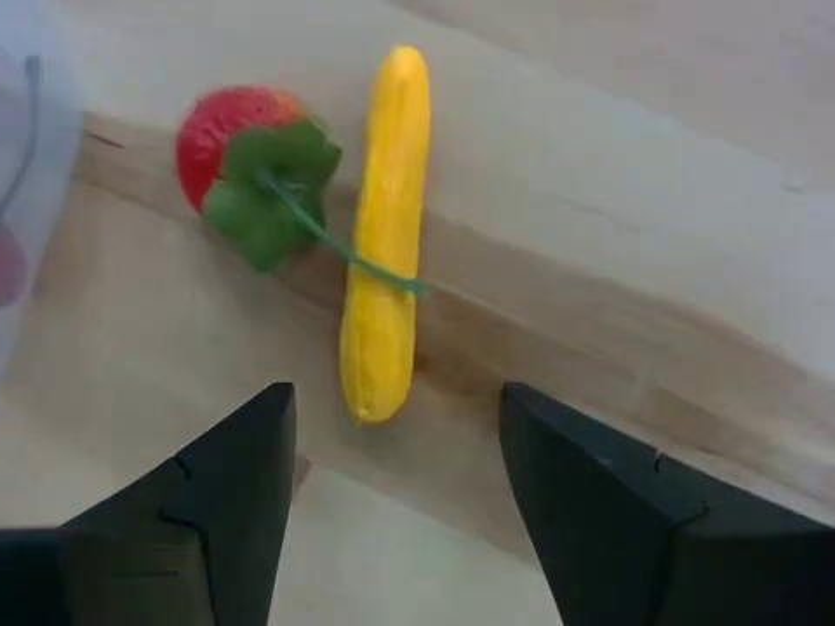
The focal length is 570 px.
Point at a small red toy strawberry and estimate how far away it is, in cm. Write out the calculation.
Pixel: (260, 155)
Opposite edges: (196, 104), (320, 228)
Span in the image = √((320 − 196)² + (228 − 104)²) = 175 px
Actual span ≈ 3.0 cm
Depth = focal length × actual span ÷ span in the image = 570 × 3.0 ÷ 175 = 9.8 cm
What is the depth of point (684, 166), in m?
0.10
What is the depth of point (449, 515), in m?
0.12
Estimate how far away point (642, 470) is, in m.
0.07
